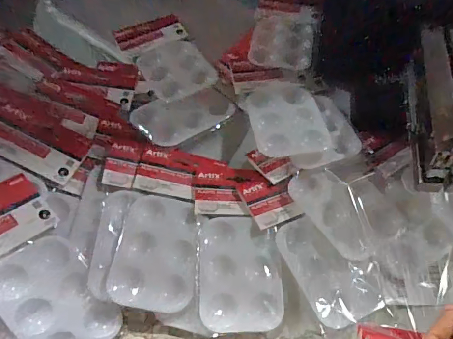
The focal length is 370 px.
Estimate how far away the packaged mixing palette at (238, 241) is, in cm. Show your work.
Edge pixels: (240, 168), (239, 333)
Real size ≈ 17.9 cm
Size in the image = √((240 - 239)² + (333 - 168)²) = 165 px
Depth = focal length × real size / size in the image = 370 × 17.9 / 165 = 40.1 cm
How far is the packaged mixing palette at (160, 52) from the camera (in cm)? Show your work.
Edge pixels: (143, 22), (190, 95)
Real size ≈ 12.4 cm
Size in the image = √((190 - 143)² + (95 - 22)²) = 87 px
Depth = focal length × real size / size in the image = 370 × 12.4 / 87 = 52.7 cm
